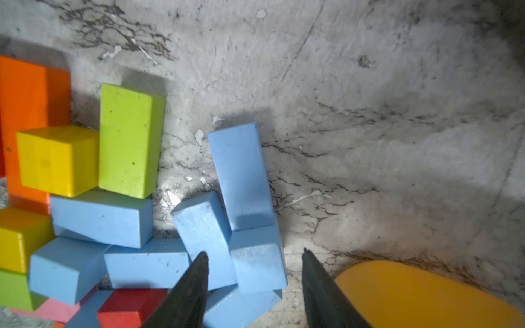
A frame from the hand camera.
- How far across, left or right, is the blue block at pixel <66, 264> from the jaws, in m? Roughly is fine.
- Left by 0.12 m.
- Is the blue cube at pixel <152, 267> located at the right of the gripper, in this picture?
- No.
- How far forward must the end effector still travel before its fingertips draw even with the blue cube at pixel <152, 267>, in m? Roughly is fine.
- 0.02 m.
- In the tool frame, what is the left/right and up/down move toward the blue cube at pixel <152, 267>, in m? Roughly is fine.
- Left by 0.07 m / down by 0.03 m.
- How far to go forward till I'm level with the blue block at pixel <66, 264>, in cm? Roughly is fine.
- 1 cm.
